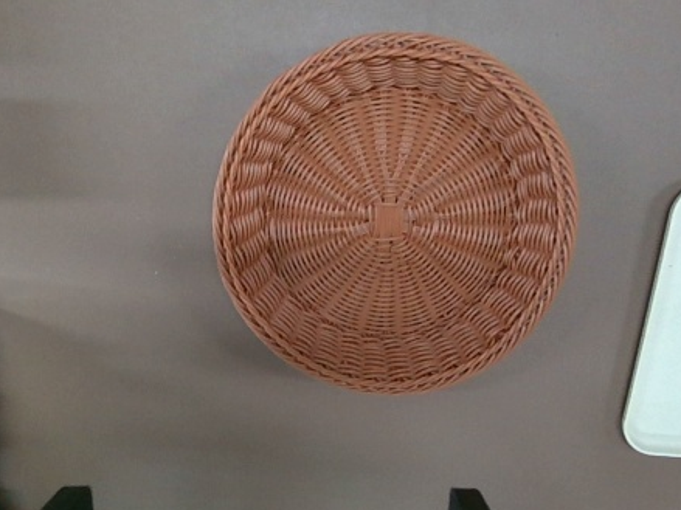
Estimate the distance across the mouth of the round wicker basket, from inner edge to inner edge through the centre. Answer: Approx. 27.5 centimeters
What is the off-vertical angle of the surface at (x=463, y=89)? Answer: Approx. 28 deg
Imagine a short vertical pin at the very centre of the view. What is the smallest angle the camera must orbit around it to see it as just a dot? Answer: Approx. 11 deg
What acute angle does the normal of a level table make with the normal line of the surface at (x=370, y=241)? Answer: Approx. 2 deg
